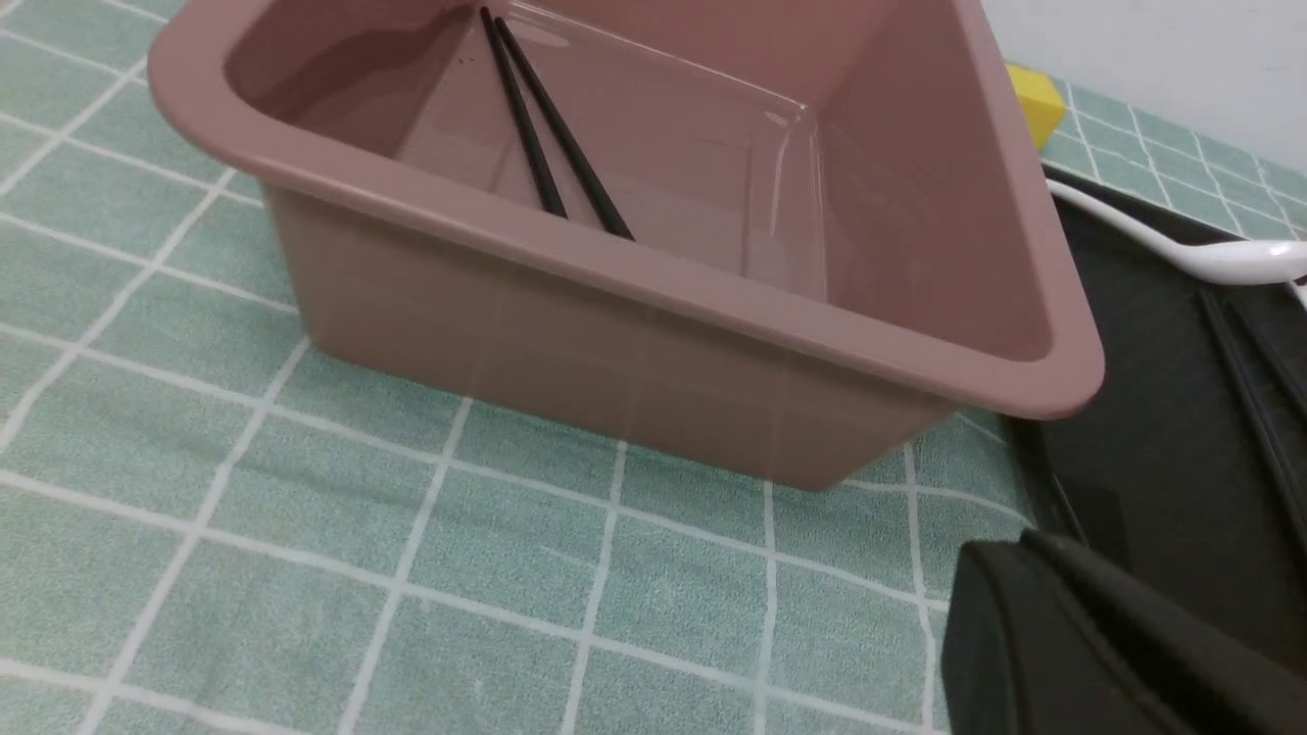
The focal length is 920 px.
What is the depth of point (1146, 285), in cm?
45.8
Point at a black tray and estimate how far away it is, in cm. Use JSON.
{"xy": [1146, 476], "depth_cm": 36.0}
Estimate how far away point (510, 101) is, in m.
0.394
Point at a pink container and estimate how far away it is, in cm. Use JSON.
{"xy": [845, 317], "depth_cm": 21.9}
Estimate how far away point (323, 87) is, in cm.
26.5
